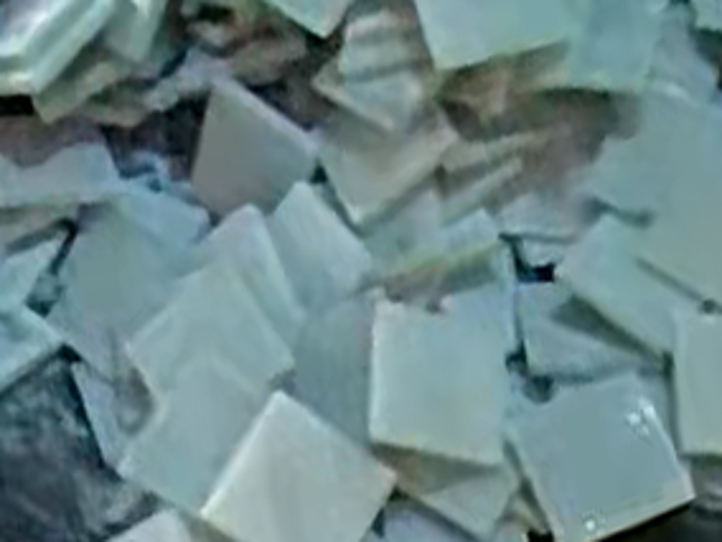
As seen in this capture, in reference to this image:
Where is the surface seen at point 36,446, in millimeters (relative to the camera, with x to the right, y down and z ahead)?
(-116, 63, 670)

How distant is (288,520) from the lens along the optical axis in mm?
594

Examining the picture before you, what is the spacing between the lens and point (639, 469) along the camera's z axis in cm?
60.2

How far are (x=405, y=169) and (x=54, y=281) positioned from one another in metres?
0.151

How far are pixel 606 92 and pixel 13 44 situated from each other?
203 mm

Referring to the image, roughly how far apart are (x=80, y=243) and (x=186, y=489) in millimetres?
116

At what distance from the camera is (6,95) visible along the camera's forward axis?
652 millimetres

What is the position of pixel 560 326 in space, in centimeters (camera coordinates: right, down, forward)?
(6.8, 1.9, 62.4)

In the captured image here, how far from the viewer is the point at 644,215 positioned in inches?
23.78

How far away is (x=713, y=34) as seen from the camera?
1.956 feet

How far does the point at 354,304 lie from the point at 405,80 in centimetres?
7.6

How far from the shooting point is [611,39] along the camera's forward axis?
22.90 inches

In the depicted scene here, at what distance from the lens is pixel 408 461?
602mm

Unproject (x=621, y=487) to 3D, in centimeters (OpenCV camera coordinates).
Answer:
(8.6, 7.1, 60.2)

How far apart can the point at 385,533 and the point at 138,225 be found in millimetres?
153

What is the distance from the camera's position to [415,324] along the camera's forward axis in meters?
0.619

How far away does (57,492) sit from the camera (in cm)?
65.3

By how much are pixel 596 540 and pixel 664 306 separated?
83 millimetres
